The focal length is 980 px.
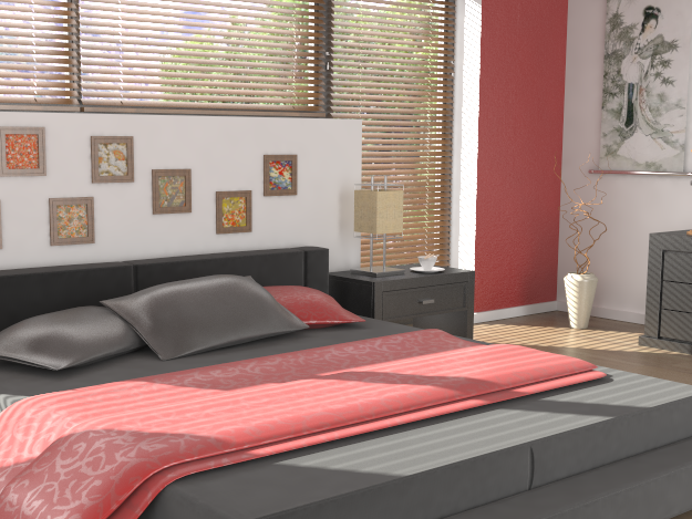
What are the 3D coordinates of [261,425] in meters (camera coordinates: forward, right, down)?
(2.50, -0.22, 0.42)

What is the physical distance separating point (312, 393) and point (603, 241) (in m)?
3.80

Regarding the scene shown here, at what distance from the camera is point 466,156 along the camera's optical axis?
593 cm

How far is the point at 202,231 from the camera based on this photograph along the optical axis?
454cm

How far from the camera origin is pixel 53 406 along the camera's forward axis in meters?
2.73

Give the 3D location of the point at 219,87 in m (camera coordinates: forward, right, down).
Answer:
(4.93, -0.64, -0.86)

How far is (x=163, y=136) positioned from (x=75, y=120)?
0.43 meters

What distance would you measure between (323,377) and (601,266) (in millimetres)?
3615

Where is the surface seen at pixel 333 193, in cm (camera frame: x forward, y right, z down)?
(504, -6, -34)

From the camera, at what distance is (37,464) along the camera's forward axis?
2.42 m

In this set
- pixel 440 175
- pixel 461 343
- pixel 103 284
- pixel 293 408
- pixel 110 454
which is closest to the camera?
pixel 110 454

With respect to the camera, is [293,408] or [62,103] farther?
[62,103]

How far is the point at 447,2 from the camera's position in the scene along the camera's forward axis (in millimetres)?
5849

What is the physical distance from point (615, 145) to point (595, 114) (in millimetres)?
251

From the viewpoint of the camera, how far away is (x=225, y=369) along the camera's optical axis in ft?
10.4

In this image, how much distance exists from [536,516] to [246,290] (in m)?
1.77

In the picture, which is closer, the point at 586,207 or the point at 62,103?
the point at 62,103

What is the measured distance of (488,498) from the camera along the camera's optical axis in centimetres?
247

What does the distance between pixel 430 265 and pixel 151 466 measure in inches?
118

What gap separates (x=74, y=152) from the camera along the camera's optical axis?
409 cm

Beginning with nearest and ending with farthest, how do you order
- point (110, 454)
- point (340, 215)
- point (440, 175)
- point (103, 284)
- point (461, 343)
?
1. point (110, 454)
2. point (461, 343)
3. point (103, 284)
4. point (340, 215)
5. point (440, 175)

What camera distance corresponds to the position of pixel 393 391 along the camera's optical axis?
2.85 m

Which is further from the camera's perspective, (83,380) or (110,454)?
(83,380)
